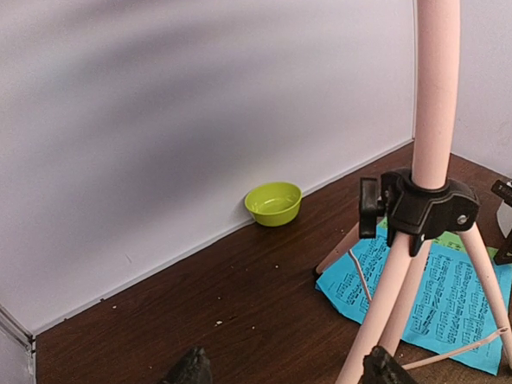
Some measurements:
**Question:** What's the approach-axis offset to the tripod from the fingertips? Roughly is fine.
**Answer:** About 0.06m.

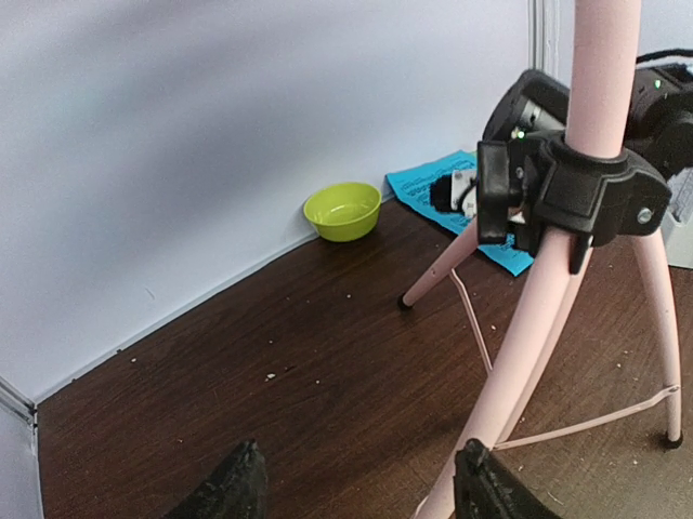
**Question:** What's the approach-axis offset to the pink leg @ (651, 253) from the fingertips? Roughly is fine.
**Answer:** About 0.04m.

